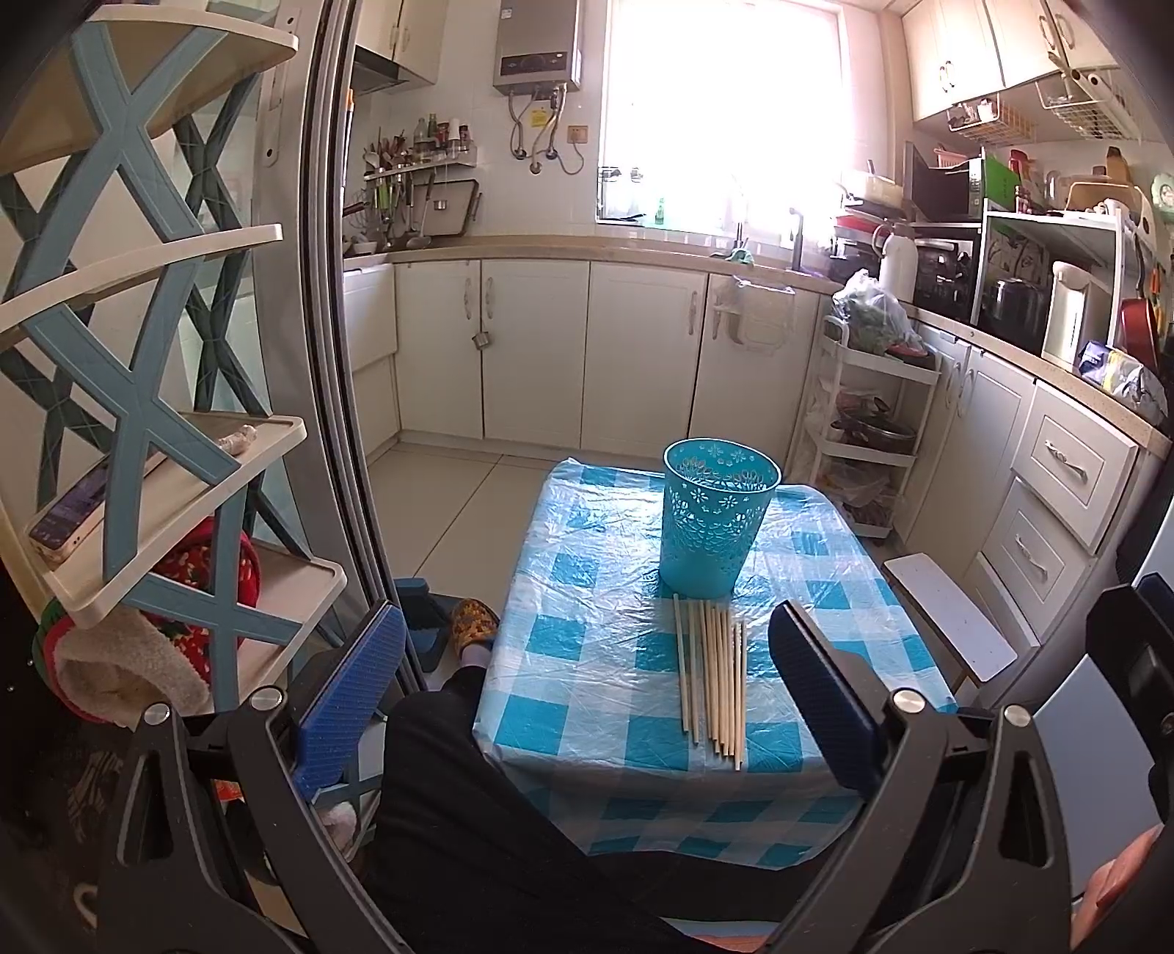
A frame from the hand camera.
[request] Would nudging the camera leftward bring the white rolling shelf cart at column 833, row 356 closer to the middle of the view?
[reply] no
[request] Which way should the gripper drift, right or left, to steer clear of the white rolling shelf cart?
[reply] left
